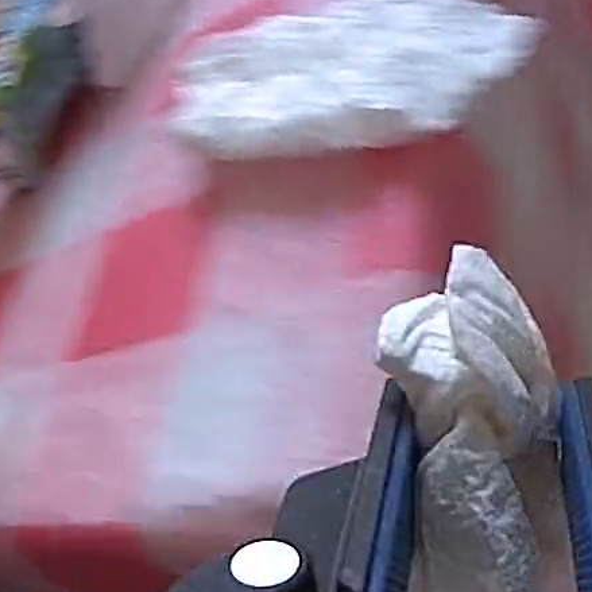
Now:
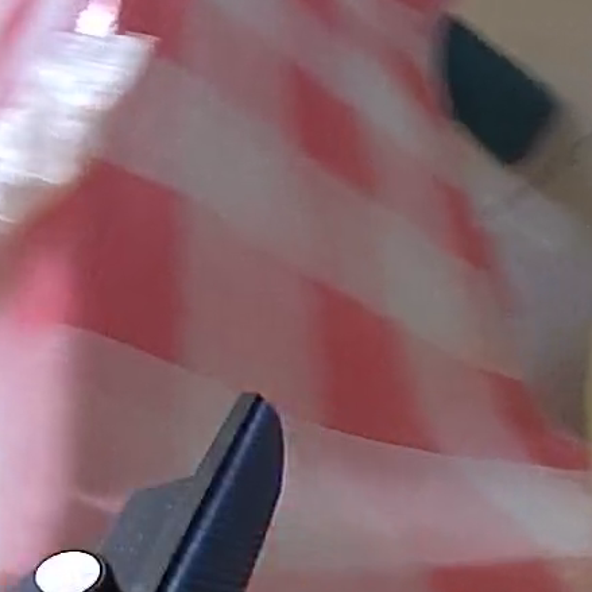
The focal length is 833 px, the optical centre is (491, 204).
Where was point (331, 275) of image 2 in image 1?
[555, 280]
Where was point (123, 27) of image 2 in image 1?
out of view
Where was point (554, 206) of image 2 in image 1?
out of view
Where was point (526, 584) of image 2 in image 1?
out of view
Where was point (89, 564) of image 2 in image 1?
on the gripper
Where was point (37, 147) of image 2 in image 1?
[402, 86]
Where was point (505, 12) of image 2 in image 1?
out of view
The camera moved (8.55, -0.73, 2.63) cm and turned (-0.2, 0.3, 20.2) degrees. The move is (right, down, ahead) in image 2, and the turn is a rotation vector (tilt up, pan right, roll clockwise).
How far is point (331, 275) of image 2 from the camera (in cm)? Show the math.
Match in image 1: (555, 280)
Lens distortion: small
Corrected for the turn = (555, 280) rotated by (0.2, -0.3, -20.2) degrees = (572, 251)
Disparity in x = 572 - 331 = 241 px
Pixels from centre = 572 - 491 = 81 px
Depth = (focal length * move right - pixels from centre * move ahead) / disparity = (833 * 8.55 - 81 * 2.63) / 241 = (7122.15 - 213.03) / 241 = 6909.12 / 241 = 28.7 cm
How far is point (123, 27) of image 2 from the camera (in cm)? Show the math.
Match in image 1: out of view, so can't triangulate
Estimated depth: about 25.0 cm
